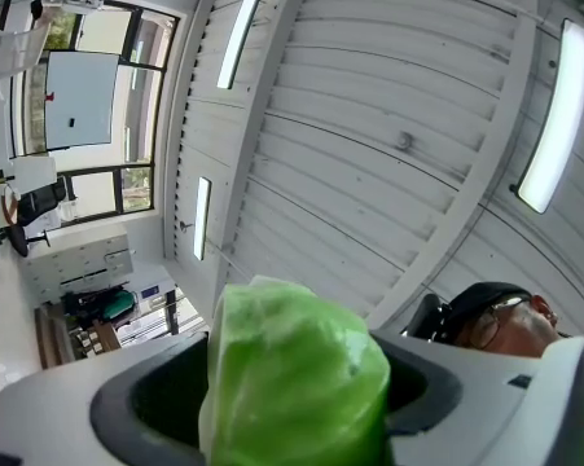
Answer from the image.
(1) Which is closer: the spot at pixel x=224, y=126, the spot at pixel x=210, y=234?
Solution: the spot at pixel x=224, y=126
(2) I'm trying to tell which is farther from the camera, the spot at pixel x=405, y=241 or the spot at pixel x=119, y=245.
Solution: the spot at pixel x=119, y=245
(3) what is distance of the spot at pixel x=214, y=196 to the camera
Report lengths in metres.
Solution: around 2.73 metres
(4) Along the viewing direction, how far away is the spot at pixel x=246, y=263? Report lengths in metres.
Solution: around 2.64 metres
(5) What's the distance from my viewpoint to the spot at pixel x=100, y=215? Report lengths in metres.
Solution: around 2.66 metres
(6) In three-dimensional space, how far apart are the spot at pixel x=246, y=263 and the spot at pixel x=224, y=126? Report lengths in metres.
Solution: around 1.89 metres
